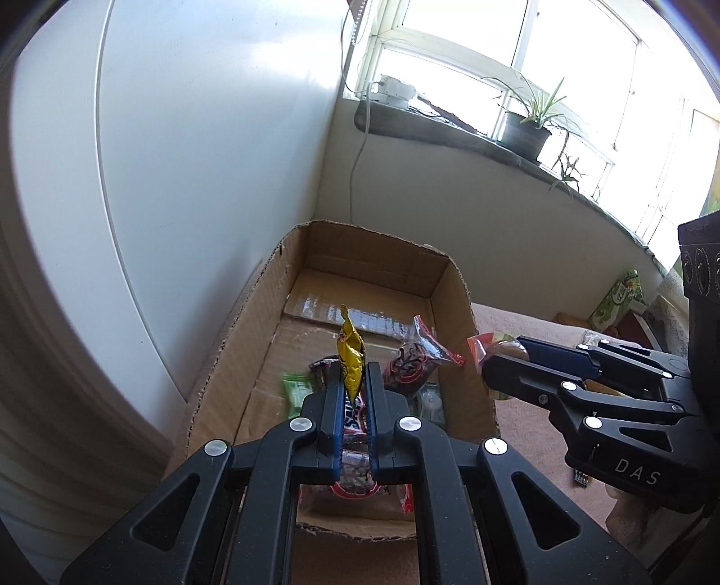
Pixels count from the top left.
What's the distance to the open cardboard box at (458, 315) from the camera position?
A. 53.7 inches
B. 29.9 inches
C. 9.3 inches
D. 16.7 inches
-> C
Of the potted plant at (526, 128) and the small yellow packet at (350, 355), which is a longer way from the camera?
A. the potted plant
B. the small yellow packet
-> A
From the camera, how far is the packaged brown egg-shaped snack at (503, 348)?
A. 5.1 inches
B. 2.6 inches
C. 20.5 inches
D. 10.2 inches
-> A
Give me the depth of point (446, 322).
A. 10.0 inches
B. 2.1 inches
C. 5.9 inches
D. 3.5 inches
-> A
